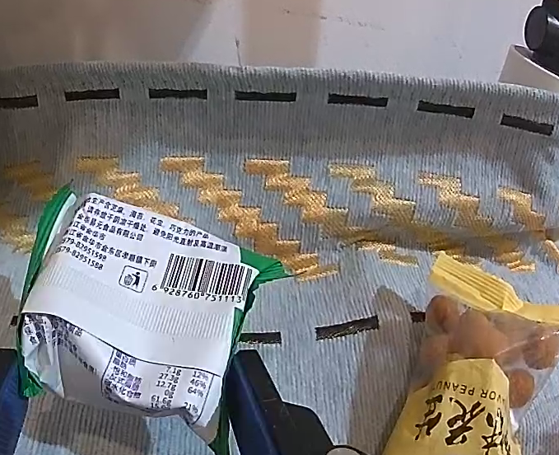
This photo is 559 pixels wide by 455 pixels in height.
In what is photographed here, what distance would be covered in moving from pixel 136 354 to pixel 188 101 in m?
0.14

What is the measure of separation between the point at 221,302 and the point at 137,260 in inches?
0.90

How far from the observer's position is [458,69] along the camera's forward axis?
28.0cm

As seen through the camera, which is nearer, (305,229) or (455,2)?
(305,229)

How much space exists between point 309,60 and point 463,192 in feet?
0.36

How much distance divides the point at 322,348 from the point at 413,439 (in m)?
0.06

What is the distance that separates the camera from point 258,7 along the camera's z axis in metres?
0.24

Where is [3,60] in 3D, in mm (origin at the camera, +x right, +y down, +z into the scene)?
(-142, -92, 230)

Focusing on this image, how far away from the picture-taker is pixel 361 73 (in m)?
0.20

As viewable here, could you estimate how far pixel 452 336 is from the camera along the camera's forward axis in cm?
16.6

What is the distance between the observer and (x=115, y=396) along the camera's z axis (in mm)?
99

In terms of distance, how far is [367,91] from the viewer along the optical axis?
20.3 cm

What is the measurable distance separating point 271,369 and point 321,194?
0.261 feet

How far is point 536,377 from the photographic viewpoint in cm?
16.3

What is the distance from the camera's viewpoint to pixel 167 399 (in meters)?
0.10

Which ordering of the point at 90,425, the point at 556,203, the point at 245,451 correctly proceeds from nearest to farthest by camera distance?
1. the point at 245,451
2. the point at 90,425
3. the point at 556,203

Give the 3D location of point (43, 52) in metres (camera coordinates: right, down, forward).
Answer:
(-0.119, -0.094, 0.233)

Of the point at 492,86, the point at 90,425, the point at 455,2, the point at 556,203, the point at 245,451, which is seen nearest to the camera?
the point at 245,451

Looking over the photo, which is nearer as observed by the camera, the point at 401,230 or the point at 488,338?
the point at 488,338

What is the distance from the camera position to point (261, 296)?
0.21 m

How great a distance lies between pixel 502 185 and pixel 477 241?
0.03 meters

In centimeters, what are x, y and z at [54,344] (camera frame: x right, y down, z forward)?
(-4.9, 2.7, 10.2)

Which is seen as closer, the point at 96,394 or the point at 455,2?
the point at 96,394
